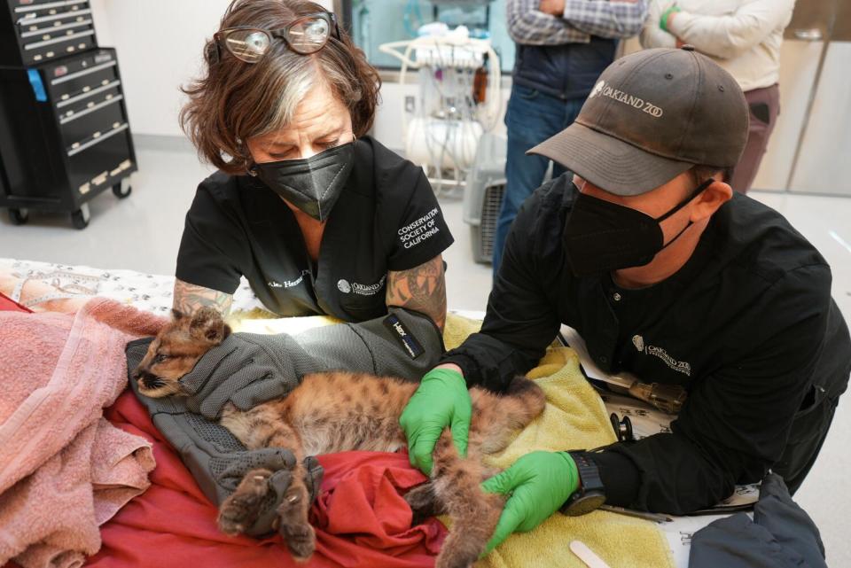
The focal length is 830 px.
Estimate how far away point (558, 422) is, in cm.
107.7
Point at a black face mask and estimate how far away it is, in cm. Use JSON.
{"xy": [614, 235], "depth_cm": 97.1}
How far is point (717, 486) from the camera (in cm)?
97.7
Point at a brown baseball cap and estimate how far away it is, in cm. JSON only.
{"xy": [652, 121], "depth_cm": 90.6}
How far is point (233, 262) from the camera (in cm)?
118.9
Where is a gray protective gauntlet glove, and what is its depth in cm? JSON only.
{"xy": [310, 354], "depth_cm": 108.2}
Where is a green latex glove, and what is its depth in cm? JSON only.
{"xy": [436, 416], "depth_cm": 100.5}
